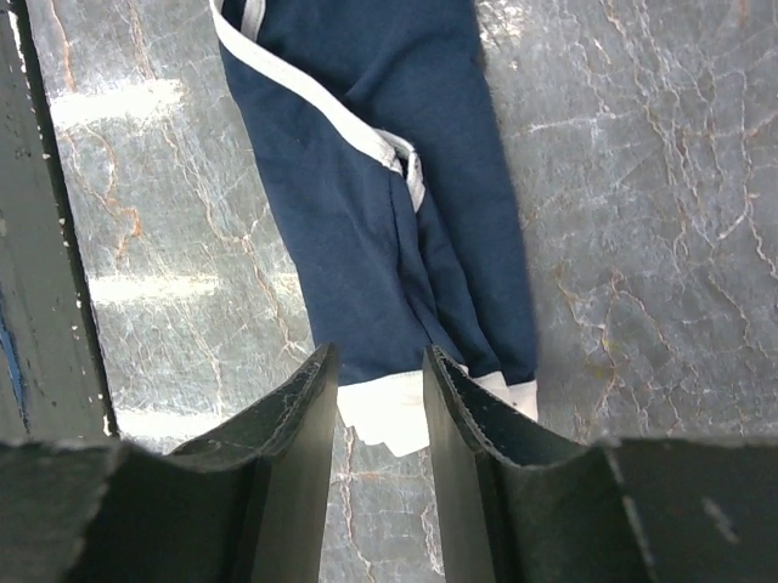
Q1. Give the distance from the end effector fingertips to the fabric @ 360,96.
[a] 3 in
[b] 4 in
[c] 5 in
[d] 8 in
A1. b

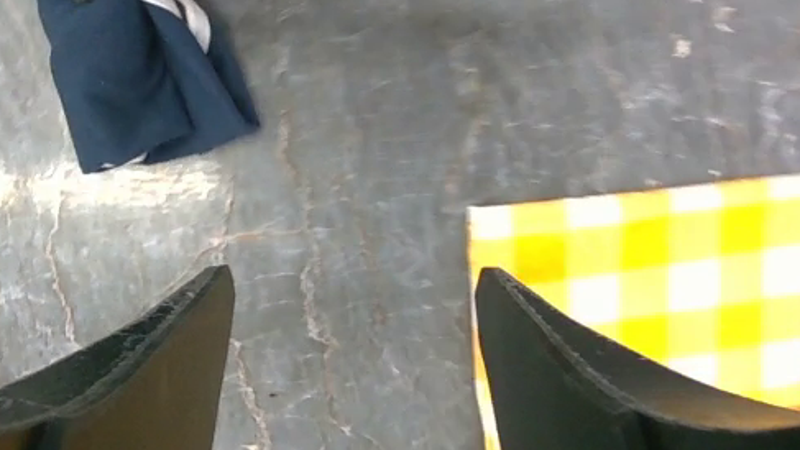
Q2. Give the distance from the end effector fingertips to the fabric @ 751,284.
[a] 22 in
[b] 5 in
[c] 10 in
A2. c

